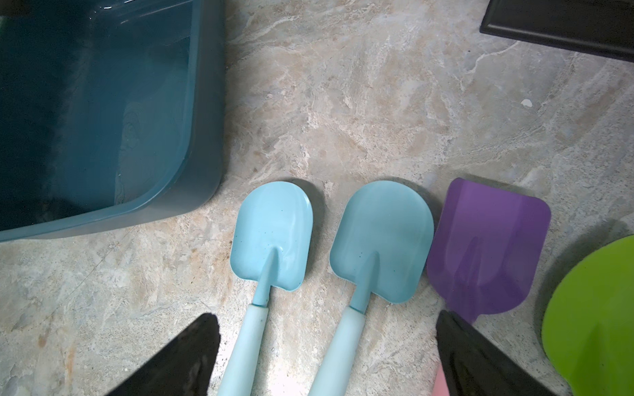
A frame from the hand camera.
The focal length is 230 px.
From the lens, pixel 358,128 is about 22.2 cm away.
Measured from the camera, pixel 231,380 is 17.4 cm away.
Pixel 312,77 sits 24.7 cm from the camera.
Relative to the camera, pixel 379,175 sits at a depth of 20.6 cm.
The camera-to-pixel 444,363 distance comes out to 9.3 cm.
